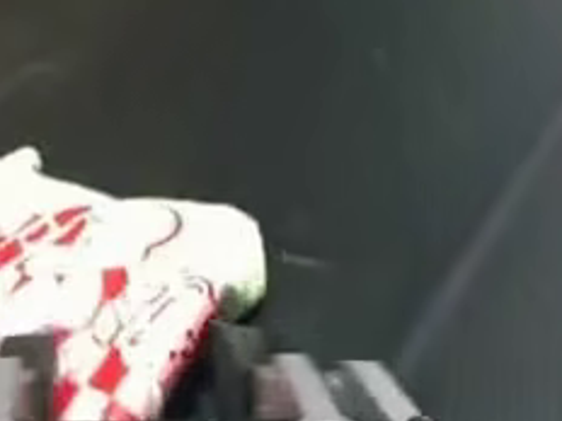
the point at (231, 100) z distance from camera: 33.5 cm
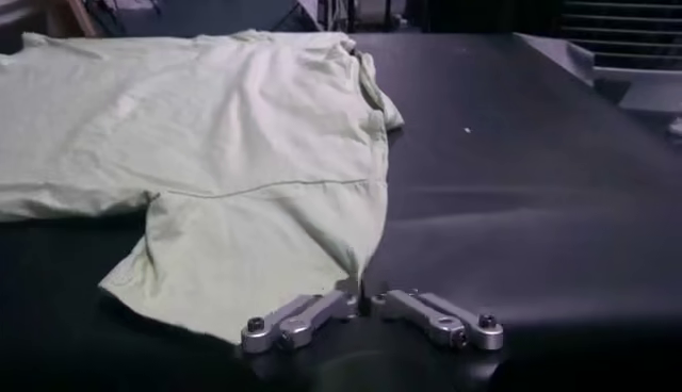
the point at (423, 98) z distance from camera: 42.1 cm
